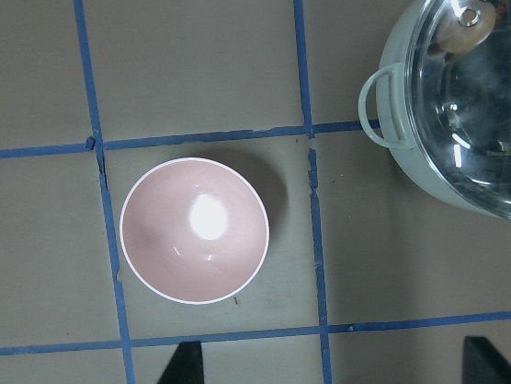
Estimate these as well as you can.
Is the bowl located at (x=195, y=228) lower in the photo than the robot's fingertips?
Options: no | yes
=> no
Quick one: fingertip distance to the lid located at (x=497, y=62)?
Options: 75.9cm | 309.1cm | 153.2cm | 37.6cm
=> 37.6cm
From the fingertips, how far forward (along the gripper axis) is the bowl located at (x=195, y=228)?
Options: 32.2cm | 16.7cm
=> 32.2cm
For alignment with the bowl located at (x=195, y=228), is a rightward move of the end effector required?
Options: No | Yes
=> No
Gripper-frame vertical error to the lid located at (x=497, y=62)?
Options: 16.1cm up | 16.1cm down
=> 16.1cm up
